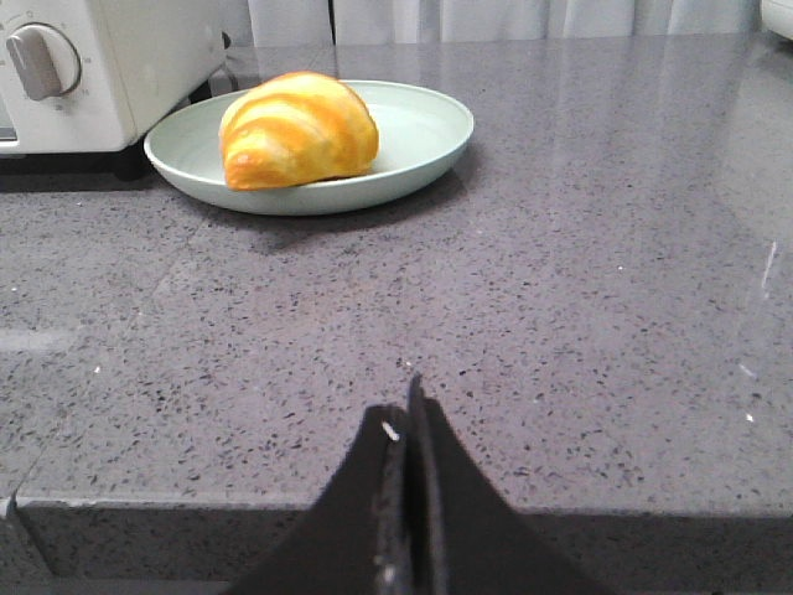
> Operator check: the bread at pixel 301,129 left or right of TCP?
left
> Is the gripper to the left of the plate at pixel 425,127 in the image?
yes
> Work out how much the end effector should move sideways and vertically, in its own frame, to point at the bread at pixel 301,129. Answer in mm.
47 millimeters left / 38 millimeters up
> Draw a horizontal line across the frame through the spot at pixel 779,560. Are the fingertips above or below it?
above
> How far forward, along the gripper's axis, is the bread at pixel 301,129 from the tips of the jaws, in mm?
approx. 193 millimeters
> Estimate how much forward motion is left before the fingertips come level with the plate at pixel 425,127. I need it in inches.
approx. 12.8 inches
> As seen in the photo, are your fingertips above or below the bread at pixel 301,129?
below
